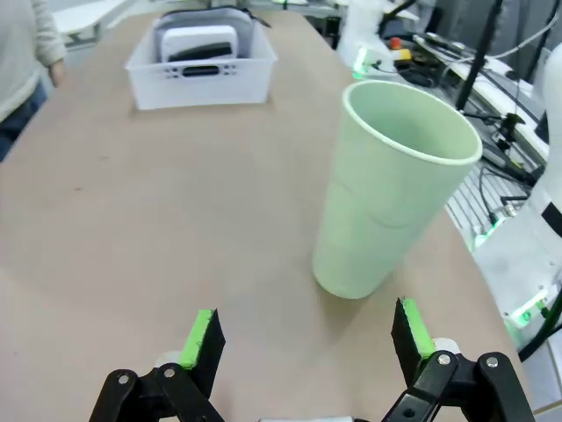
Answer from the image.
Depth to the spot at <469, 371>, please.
8 centimeters
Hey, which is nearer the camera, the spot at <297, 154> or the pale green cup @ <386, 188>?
The pale green cup @ <386, 188>
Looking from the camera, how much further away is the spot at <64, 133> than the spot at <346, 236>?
18 centimeters
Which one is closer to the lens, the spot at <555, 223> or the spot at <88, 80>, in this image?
The spot at <555, 223>
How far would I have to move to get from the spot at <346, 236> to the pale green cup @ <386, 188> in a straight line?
5 centimeters
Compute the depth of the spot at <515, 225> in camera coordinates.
36 centimeters
